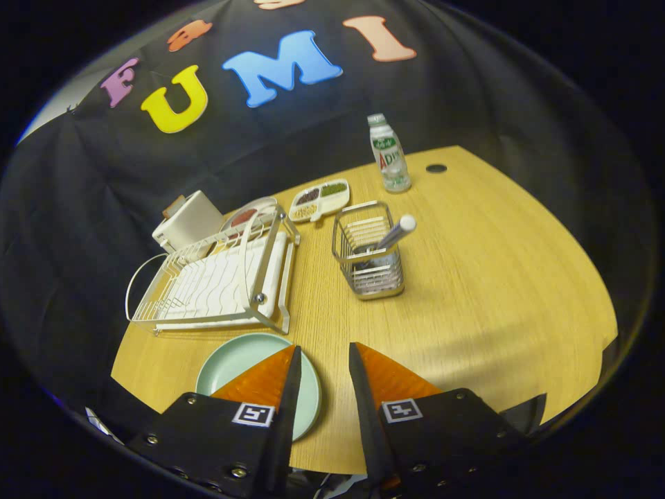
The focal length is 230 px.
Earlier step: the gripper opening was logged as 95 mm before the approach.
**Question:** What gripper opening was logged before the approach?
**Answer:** The gripper opening was logged as 95 mm.

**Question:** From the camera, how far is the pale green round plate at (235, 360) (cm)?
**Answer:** 26.9 cm

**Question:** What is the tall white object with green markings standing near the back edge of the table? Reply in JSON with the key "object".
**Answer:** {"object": "bottle"}

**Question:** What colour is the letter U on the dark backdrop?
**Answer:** Yellow

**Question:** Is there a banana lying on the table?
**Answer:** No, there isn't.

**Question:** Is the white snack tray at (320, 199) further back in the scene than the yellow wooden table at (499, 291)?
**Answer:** Yep

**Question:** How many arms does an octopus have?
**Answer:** An octopus has eight arms.

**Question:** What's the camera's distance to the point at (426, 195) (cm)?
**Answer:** 44.0 cm

